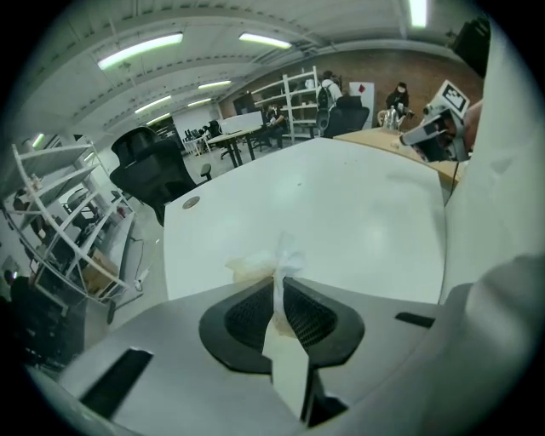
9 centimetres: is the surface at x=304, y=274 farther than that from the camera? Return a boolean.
True
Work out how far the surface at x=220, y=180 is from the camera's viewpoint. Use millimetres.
Roughly 398 millimetres
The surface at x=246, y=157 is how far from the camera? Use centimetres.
Roughly 306.8 centimetres
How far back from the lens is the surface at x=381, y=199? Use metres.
Roughly 0.217 metres
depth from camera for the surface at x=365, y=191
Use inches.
Roughly 9.6 inches
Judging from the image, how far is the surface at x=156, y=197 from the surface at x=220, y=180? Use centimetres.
Roughly 65.9 centimetres
